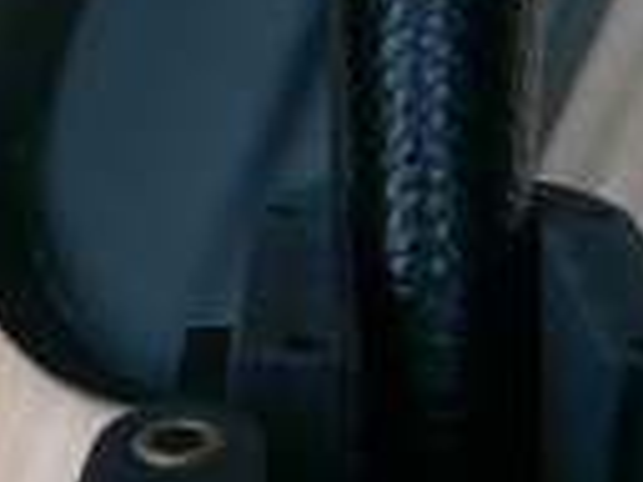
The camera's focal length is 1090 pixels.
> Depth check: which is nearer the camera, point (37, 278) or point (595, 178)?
Point (595, 178).
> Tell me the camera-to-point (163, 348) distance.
28.2cm.
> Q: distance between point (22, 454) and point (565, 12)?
18.3cm.
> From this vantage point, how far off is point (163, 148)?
29.0cm.
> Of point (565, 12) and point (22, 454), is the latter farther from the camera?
Yep.
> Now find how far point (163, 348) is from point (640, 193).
12.6cm.
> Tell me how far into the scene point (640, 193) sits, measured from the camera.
23.2cm.
